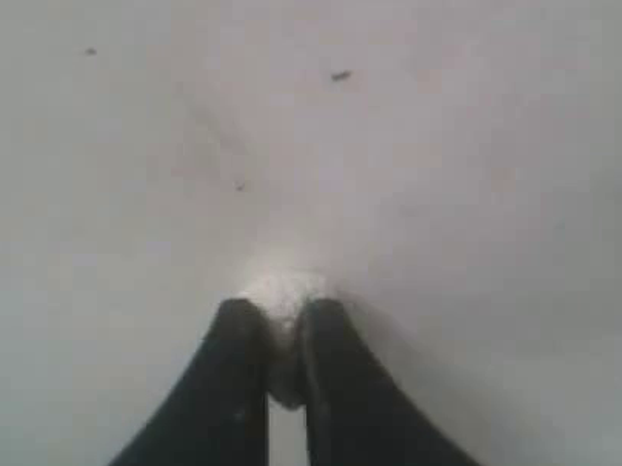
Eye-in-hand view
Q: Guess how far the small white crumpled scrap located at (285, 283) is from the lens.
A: 129 mm.
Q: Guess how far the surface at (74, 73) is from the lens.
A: 117 mm.
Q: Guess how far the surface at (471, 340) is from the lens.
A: 131 mm.
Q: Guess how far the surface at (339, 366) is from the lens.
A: 97 mm.
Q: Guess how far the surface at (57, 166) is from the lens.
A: 125 mm.
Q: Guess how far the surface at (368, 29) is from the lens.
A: 108 mm.
